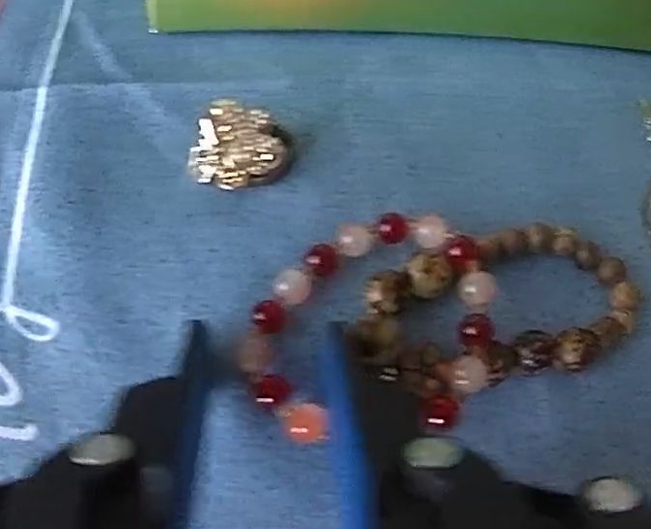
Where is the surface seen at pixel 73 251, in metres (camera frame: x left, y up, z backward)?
(0.062, 0.002, -0.139)

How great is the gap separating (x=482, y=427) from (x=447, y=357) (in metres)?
0.018

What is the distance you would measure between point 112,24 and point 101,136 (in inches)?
2.12

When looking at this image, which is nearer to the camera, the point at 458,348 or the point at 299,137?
the point at 458,348

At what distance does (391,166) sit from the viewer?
165 millimetres

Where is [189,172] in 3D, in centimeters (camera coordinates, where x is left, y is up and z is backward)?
(3.6, 2.5, -15.6)

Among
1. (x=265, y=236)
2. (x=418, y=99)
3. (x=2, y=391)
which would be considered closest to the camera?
(x=2, y=391)

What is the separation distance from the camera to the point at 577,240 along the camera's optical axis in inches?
6.03

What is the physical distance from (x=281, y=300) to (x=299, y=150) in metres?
0.047

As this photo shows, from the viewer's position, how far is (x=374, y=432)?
9.0 cm

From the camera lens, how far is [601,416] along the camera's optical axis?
0.133 m

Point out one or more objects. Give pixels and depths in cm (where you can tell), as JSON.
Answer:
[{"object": "gold brooch", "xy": [240, 146], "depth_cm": 14.5}, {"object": "red-and-pink bead bracelet", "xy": [322, 267]}, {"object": "brown wooden bead bracelet", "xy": [545, 340]}]

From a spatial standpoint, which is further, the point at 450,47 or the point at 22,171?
the point at 450,47

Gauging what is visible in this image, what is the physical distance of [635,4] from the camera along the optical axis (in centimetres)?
18.5

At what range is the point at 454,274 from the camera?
0.477ft

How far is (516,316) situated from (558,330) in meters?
0.012

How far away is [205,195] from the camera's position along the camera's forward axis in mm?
153

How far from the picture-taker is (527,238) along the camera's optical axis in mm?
151
